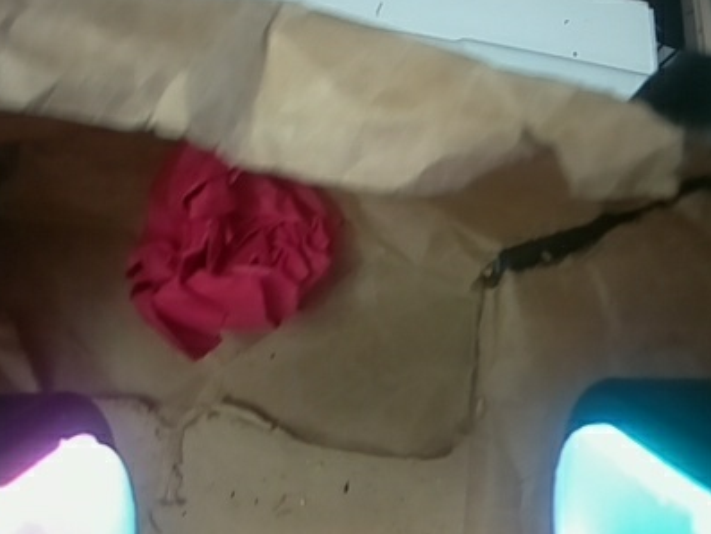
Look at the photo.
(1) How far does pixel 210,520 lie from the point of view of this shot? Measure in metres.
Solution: 0.176 metres
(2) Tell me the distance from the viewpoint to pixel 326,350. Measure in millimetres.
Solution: 189 millimetres
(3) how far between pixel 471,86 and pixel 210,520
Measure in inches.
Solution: 5.9 inches
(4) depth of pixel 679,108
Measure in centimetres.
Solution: 7.7 centimetres
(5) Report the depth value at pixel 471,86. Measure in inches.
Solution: 3.3 inches
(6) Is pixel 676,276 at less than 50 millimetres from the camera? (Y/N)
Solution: N
